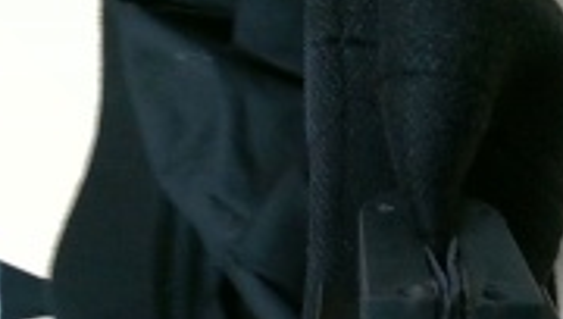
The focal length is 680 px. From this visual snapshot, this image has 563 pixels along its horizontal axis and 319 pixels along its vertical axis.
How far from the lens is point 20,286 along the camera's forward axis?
51.1cm

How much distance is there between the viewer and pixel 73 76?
38.1 centimetres

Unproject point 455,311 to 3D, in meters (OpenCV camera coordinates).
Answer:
(0.021, 0.019, 0.081)

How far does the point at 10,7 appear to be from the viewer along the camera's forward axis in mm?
407

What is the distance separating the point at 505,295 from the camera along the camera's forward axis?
0.249 ft

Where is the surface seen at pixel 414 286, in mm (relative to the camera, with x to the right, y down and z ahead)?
(16, 15, 80)

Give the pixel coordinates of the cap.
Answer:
[329, 111]

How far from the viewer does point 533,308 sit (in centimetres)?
7.4

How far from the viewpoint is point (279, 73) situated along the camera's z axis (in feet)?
0.919

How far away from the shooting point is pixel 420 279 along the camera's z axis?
0.081 metres

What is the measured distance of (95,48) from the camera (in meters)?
0.369
